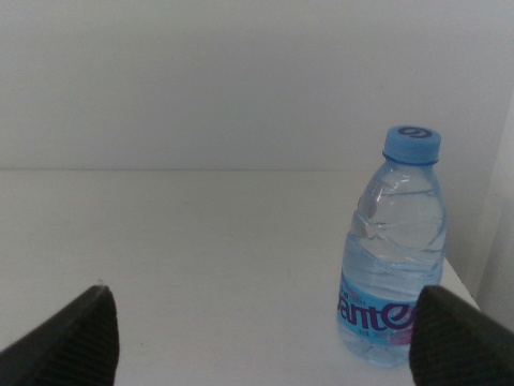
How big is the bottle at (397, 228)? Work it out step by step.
Physical size ≈ 16.3 cm
Edge pixels: (377, 364), (413, 126)
Size in the image = √((413 − 377)² + (364 − 126)²) = 241 px
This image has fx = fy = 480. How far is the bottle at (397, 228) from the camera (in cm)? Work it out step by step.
Distance from the camera = focal length × physical size ÷ size in the image = 480 × 16.3 ÷ 241 = 32.5 cm
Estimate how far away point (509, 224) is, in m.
0.594
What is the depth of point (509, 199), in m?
0.595
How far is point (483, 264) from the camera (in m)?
0.655
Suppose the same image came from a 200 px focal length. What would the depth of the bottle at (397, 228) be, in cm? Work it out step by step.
Distance from the camera = focal length × physical size ÷ size in the image = 200 × 16.3 ÷ 241 = 13.5 cm
